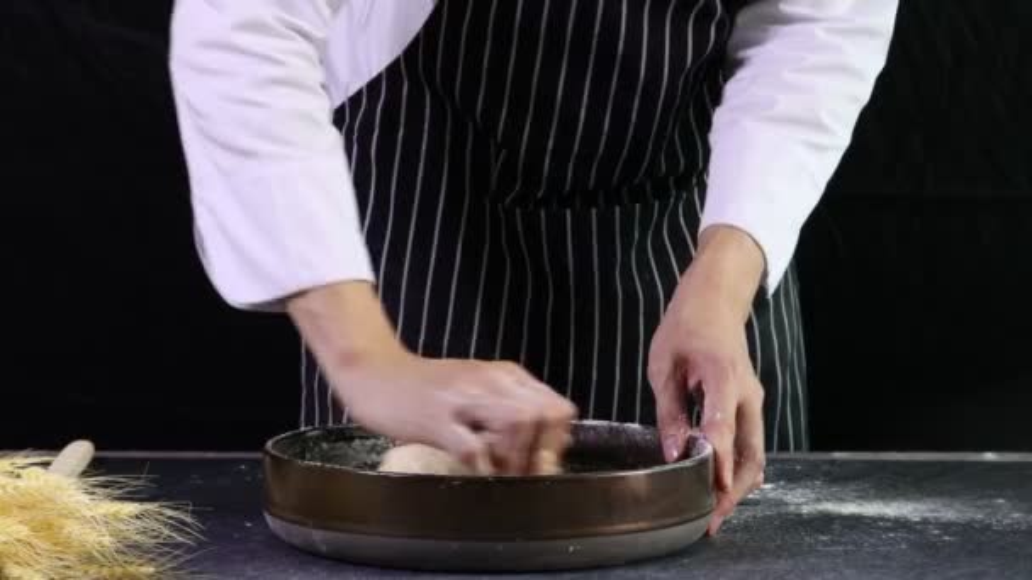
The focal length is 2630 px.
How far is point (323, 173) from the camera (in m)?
2.000
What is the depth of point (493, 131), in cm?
232.3
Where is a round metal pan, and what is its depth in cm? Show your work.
Pixel: (489, 509)
Edges: (265, 502), (710, 506)
Span in the image = √((710 - 265)² + (506 - 502)²) = 445 px
Actual span ≈ 29.6 cm
Distance = focal length × actual span / span in the image = 2630 × 29.6 / 445 = 174.9 cm
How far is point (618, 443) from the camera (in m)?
1.989
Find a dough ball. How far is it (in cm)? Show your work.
Pixel: (421, 462)
Edges: (384, 457), (472, 472)
Span in the image = √((472 - 384)² + (472 - 457)²) = 89 px
Actual span ≈ 6.5 cm
Distance = focal length × actual span / span in the image = 2630 × 6.5 / 89 = 192.1 cm
